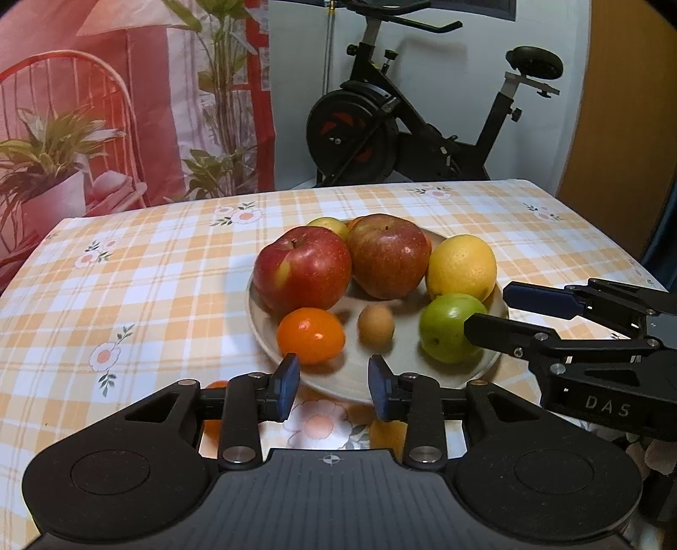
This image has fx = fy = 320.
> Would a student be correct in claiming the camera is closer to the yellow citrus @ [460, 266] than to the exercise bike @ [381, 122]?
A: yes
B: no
A: yes
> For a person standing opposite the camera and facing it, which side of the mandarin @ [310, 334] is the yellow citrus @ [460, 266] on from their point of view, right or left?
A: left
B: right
A: left
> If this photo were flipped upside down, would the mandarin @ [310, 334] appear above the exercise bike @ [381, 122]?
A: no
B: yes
B: yes
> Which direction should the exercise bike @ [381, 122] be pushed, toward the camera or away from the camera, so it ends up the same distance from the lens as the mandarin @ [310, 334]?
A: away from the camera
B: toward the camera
B: toward the camera
